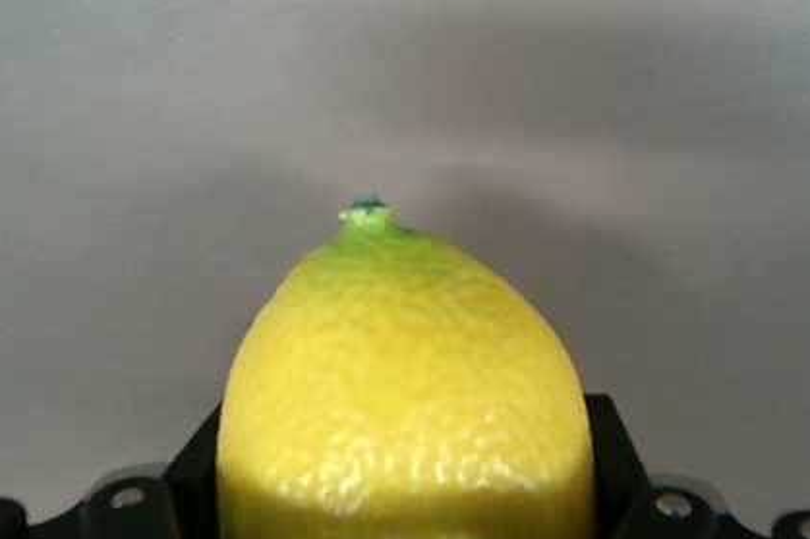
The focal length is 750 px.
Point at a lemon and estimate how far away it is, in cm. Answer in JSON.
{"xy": [405, 437], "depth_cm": 10.7}
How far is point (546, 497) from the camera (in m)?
0.111
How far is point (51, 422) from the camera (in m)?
0.185
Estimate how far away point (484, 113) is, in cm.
17.4
